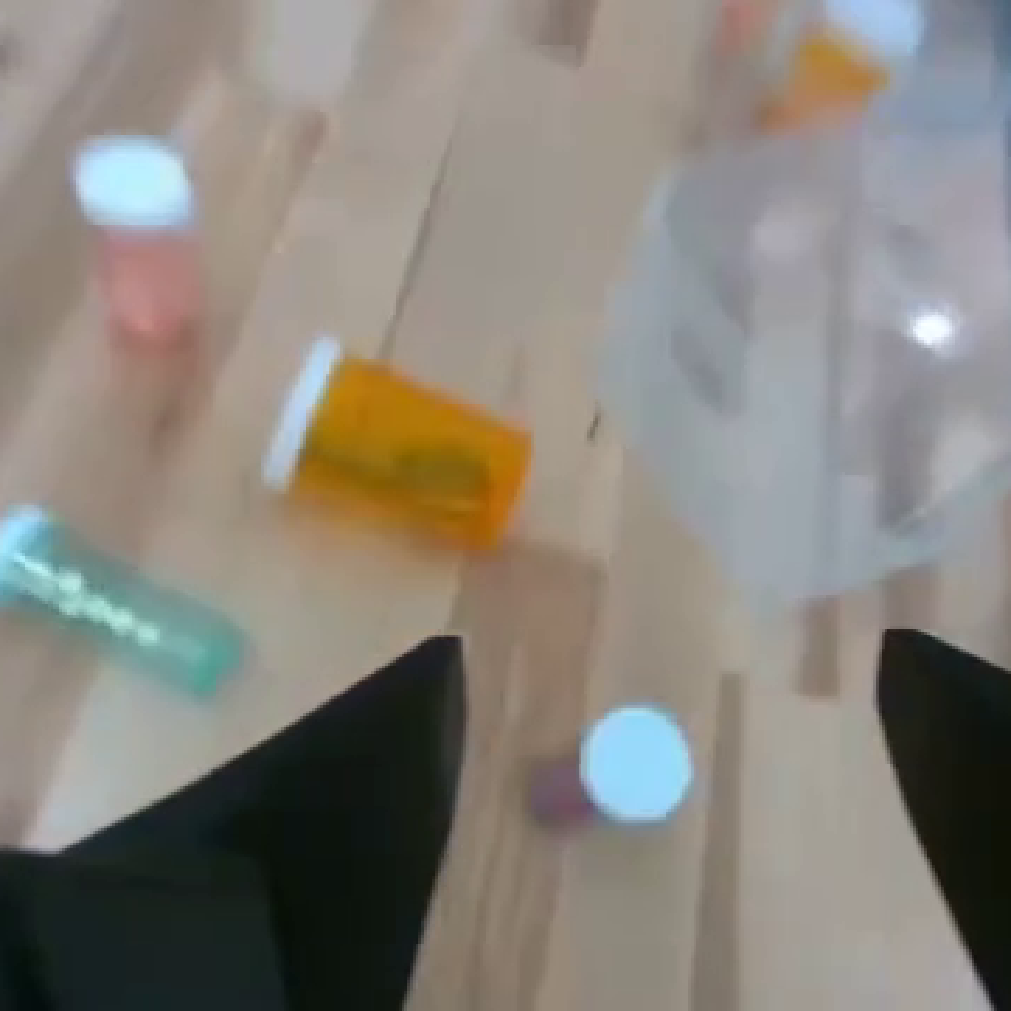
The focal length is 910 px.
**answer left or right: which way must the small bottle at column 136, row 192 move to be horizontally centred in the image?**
right

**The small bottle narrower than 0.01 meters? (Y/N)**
N

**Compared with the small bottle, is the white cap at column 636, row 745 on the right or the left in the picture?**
right

